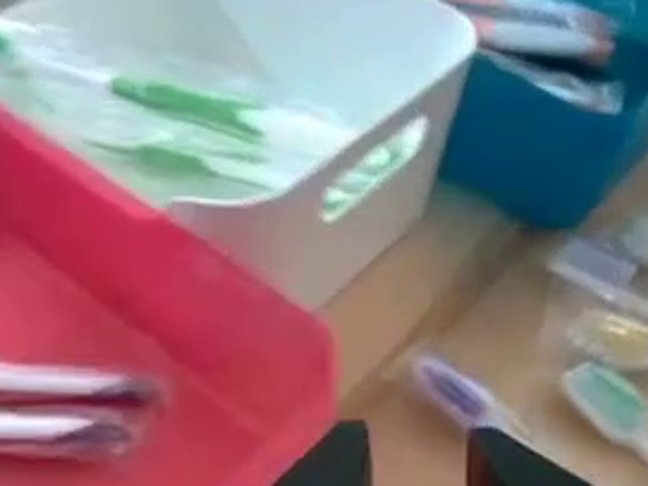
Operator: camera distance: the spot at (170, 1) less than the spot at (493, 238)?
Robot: nope
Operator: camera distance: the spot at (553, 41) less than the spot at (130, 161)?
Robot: nope
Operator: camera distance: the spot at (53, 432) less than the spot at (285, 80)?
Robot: yep
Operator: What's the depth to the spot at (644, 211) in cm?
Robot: ~34.1 cm
